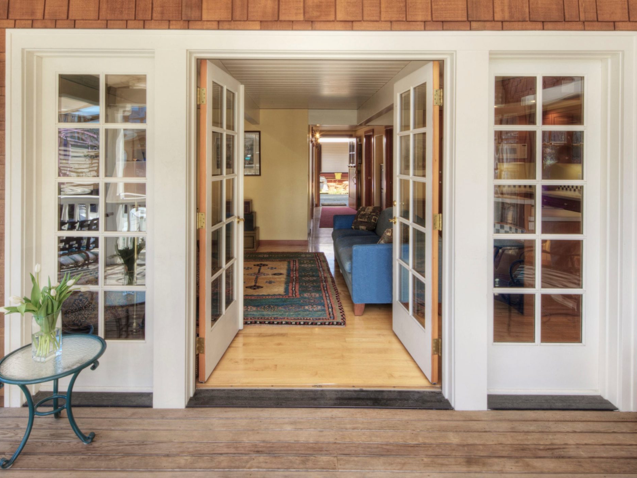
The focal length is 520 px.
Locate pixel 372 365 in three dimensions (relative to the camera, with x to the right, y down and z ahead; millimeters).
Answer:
(372, 865, 3524)

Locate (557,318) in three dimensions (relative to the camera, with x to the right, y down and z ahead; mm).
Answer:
(1386, 462, 2981)

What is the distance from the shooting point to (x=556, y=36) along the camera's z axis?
276 centimetres

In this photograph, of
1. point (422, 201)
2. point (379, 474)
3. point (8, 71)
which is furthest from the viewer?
point (422, 201)

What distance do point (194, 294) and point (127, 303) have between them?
0.43 m

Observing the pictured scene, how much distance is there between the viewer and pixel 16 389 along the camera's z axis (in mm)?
2872

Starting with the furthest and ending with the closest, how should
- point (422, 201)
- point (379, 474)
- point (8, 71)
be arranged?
point (422, 201) → point (8, 71) → point (379, 474)

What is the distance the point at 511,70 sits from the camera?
2.90 metres

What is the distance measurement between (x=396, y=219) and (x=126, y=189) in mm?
1909

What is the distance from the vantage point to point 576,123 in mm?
2925

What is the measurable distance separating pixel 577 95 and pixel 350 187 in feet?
39.8

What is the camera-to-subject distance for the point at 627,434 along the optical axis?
258 centimetres

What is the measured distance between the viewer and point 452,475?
2.23m

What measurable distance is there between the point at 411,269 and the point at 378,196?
22.7 feet

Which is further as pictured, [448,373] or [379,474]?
[448,373]

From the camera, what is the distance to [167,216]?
282 cm

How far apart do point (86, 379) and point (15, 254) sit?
32.5 inches

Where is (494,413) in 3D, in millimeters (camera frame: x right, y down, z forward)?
(958, 951, 2801)

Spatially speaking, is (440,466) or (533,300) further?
(533,300)

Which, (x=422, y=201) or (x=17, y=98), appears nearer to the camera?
(x=17, y=98)

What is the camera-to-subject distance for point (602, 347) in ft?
9.67

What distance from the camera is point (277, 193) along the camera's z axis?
919 cm

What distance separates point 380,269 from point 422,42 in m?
2.28
